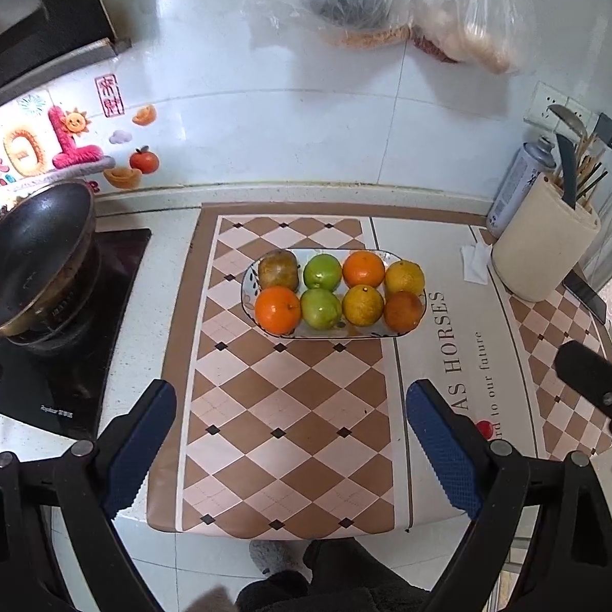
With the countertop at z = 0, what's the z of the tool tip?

10.9 inches

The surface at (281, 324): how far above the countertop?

1.9 inches

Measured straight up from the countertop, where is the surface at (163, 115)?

8.0 inches

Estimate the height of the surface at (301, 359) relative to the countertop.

0.0 inches

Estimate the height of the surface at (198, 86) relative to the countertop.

9.7 inches

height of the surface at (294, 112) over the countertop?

7.5 inches

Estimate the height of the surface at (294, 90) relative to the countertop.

9.1 inches

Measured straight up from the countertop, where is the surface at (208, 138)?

5.8 inches

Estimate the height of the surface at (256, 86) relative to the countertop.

9.4 inches

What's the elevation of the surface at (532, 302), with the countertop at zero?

0.0 inches

